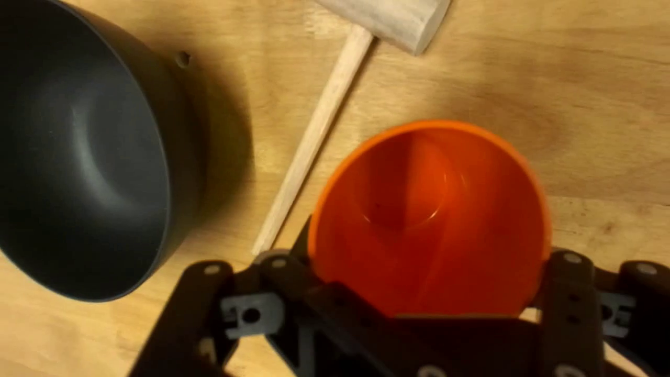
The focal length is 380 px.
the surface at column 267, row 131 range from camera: 9.4 inches.
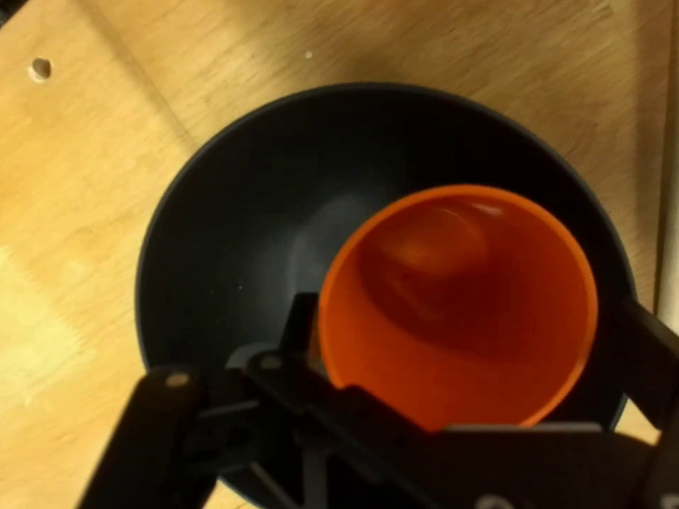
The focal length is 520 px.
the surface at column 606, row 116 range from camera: 8.0 inches.
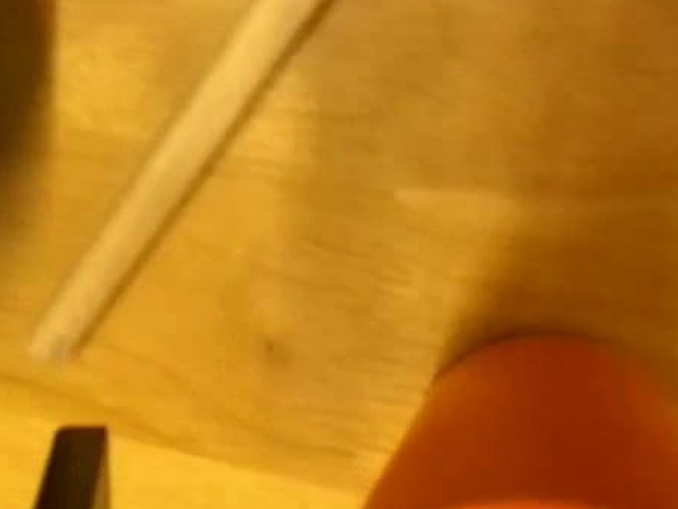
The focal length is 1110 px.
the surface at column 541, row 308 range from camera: 9.5 inches.
